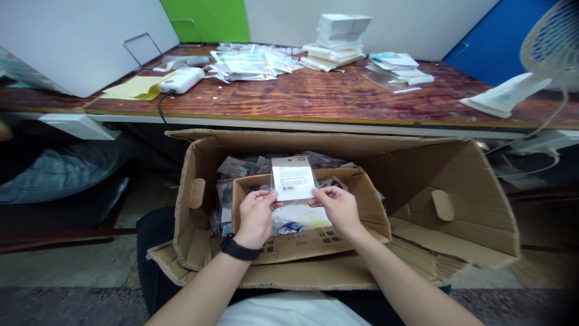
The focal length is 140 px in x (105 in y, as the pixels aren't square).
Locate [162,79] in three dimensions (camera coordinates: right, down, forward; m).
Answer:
(-0.303, -0.278, 0.354)

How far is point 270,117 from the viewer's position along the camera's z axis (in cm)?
34.1

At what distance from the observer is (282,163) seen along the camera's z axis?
0.328 meters

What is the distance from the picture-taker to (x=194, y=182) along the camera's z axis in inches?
13.03

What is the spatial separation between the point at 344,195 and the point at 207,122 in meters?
0.372

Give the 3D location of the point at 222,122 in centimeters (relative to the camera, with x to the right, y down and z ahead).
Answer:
(-14.9, -12.9, 34.7)

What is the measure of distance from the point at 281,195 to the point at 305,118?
0.799 ft

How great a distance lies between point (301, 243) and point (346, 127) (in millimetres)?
379

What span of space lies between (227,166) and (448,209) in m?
0.645

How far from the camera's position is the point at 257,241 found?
8.66 inches

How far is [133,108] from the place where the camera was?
34.3 centimetres

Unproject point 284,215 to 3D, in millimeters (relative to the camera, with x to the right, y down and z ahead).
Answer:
(6, 212, 431)

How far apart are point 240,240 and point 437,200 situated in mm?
456

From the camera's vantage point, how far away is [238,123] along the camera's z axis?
1.146 ft

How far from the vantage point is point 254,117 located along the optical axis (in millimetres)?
338

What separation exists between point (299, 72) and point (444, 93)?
0.449 meters

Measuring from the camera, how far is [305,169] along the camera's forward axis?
32.0 cm

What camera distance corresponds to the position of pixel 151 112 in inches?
13.66
